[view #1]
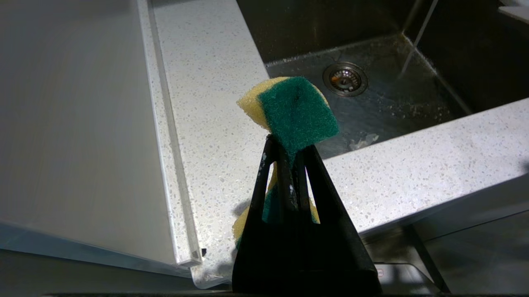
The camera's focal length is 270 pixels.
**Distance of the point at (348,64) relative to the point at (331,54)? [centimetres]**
5.5 centimetres

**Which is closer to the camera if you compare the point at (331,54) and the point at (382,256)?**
the point at (331,54)

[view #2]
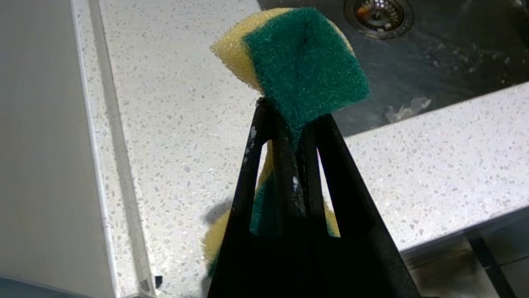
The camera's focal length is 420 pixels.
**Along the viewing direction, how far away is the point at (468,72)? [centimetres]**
65.5 centimetres

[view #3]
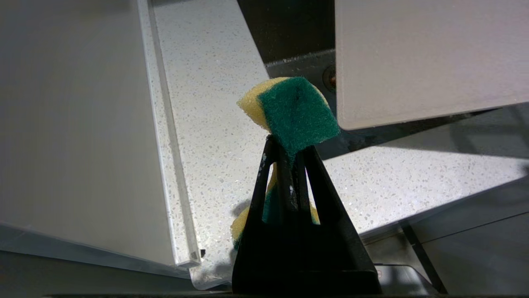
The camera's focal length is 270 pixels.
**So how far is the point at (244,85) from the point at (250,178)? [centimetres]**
15.1 centimetres

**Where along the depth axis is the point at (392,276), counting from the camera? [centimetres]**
84.7 centimetres

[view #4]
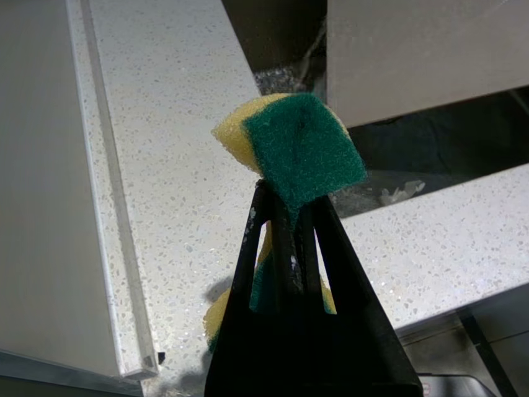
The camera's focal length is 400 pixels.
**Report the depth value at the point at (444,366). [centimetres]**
107.5 centimetres

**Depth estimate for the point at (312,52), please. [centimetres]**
73.0 centimetres

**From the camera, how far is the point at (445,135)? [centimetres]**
69.0 centimetres

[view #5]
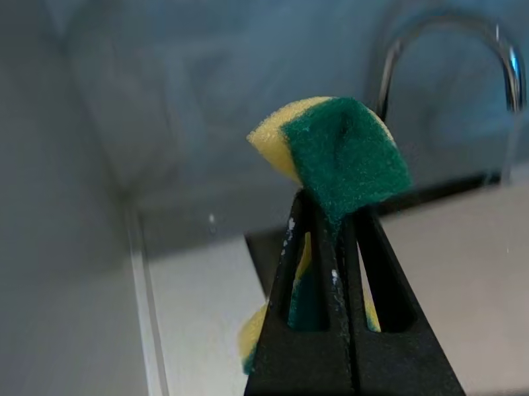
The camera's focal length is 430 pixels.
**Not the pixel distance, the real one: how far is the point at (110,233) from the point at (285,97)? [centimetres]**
33.9 centimetres

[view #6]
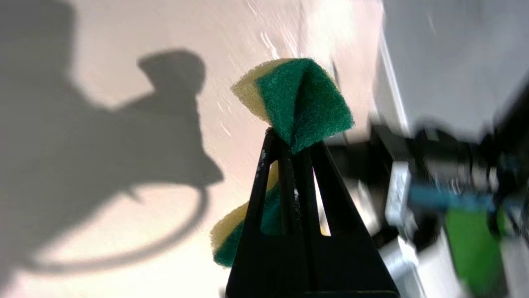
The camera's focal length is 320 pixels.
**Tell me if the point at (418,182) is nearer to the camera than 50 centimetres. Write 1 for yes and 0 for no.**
1

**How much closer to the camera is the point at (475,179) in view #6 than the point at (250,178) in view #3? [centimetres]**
6.8 centimetres

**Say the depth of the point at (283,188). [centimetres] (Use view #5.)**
75.6 centimetres

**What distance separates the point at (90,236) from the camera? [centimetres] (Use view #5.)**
49.2 centimetres

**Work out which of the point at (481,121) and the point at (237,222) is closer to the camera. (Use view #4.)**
the point at (237,222)

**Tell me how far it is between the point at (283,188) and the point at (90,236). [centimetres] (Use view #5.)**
35.5 centimetres

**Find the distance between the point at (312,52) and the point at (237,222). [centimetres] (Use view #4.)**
49.8 centimetres

